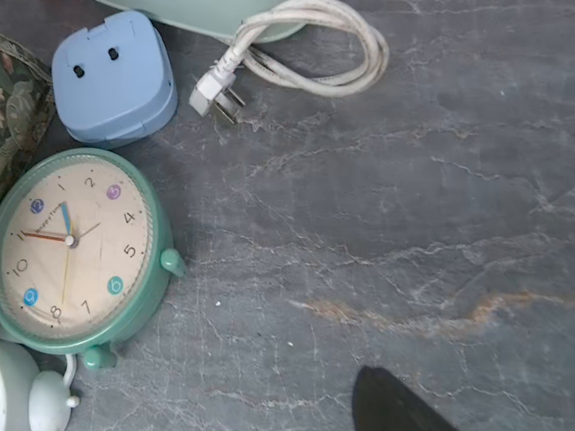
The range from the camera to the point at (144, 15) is 29 centimeters.
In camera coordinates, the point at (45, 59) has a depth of 33 centimeters.
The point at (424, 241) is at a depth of 28 centimeters.
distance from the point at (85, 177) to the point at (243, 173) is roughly 11 centimeters
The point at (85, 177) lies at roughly 26 centimeters from the camera.
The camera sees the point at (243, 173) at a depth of 29 centimeters.
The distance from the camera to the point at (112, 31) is 28 centimeters.
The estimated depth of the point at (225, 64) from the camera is 27 centimeters.
